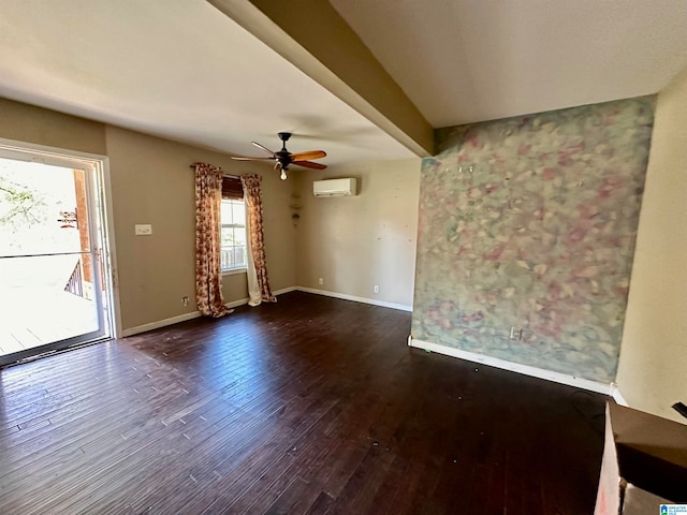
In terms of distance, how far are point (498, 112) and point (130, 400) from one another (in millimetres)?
3984

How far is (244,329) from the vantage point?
12.6 feet

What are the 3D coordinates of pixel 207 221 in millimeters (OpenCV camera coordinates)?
(-2026, -536, 4246)

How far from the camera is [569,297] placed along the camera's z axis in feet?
8.45

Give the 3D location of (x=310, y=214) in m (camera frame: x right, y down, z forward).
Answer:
(-0.67, -0.88, 5.79)

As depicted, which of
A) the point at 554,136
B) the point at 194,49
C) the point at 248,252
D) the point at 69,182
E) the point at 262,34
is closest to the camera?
the point at 262,34

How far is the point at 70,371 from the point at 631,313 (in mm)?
4928

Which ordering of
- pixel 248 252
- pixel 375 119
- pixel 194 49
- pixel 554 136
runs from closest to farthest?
pixel 194 49
pixel 375 119
pixel 554 136
pixel 248 252

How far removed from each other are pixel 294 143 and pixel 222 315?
109 inches

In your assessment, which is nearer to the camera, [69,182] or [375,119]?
[375,119]

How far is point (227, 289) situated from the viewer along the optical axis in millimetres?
4801

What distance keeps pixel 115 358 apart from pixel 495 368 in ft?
12.9

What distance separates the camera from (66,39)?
5.32 ft

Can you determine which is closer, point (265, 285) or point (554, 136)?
point (554, 136)

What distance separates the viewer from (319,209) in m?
5.65

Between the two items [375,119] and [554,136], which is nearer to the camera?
[375,119]

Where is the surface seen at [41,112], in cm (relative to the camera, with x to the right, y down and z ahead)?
(-294, -142, 277)

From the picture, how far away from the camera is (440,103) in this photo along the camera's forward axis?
7.99ft

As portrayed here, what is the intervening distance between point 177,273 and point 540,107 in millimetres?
4620

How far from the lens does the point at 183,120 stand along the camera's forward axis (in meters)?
2.93

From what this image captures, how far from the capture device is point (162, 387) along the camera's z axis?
2461 millimetres

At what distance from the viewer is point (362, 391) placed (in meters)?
2.50

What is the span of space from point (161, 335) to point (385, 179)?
3.98 meters
